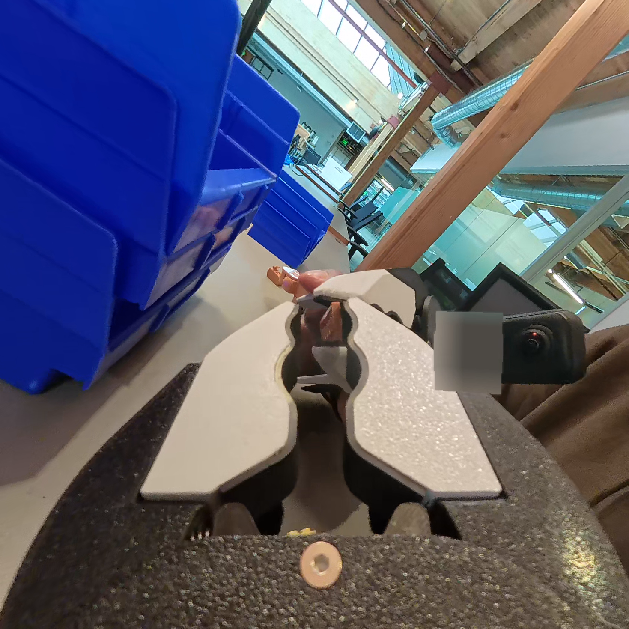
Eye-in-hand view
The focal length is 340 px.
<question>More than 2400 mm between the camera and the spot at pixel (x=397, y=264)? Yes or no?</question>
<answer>no</answer>
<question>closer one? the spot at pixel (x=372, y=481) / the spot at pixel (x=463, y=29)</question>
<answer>the spot at pixel (x=372, y=481)</answer>
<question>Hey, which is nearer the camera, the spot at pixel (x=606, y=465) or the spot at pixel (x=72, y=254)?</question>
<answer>the spot at pixel (x=72, y=254)</answer>
